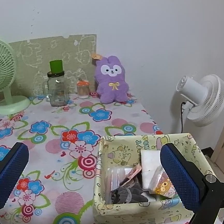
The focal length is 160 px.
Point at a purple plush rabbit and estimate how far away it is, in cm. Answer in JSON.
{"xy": [111, 80], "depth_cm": 65.9}
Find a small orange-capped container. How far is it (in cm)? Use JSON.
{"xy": [83, 88], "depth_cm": 70.2}
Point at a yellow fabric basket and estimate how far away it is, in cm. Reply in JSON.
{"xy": [121, 214], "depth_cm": 16.2}
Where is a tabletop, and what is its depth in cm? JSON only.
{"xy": [49, 170], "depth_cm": 34.5}
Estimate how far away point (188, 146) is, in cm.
27.6
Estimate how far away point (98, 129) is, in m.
0.502
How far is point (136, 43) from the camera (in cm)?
72.8
